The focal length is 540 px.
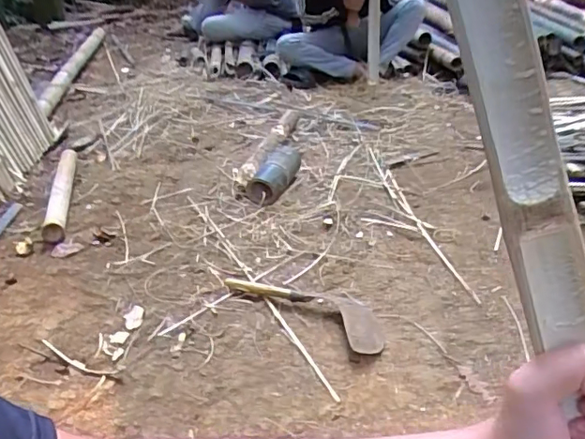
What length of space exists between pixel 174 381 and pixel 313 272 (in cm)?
43.0

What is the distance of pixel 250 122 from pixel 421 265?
3.817 ft

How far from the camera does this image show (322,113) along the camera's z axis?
2208 mm

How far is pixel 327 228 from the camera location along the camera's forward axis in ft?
4.87

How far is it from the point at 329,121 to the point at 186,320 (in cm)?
118.9

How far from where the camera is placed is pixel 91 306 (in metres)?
1.23

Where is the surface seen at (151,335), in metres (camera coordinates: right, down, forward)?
(-0.296, 0.243, 1.133)

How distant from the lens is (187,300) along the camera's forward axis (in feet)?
4.08

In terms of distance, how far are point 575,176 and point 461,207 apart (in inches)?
12.42

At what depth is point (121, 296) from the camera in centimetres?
126.3

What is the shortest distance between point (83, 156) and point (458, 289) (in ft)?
5.04

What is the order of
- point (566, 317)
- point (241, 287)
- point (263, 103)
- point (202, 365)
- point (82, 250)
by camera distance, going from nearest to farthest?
point (566, 317), point (202, 365), point (241, 287), point (82, 250), point (263, 103)

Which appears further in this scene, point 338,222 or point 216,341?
point 338,222

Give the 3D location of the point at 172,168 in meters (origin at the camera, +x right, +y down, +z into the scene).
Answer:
(-0.439, -0.186, 1.966)

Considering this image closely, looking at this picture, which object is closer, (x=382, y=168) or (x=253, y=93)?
(x=382, y=168)

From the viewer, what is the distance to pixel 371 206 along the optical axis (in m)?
1.60

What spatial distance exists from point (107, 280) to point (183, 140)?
3.138 feet

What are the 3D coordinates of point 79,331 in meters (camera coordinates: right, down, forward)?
(-0.454, 0.238, 1.150)

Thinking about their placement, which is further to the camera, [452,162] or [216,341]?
[452,162]

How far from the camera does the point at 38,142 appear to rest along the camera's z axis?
2.15 metres

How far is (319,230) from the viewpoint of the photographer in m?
1.48

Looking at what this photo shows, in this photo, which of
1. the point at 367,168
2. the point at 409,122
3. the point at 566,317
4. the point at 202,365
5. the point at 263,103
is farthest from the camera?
the point at 263,103

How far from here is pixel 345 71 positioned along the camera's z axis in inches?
106.22
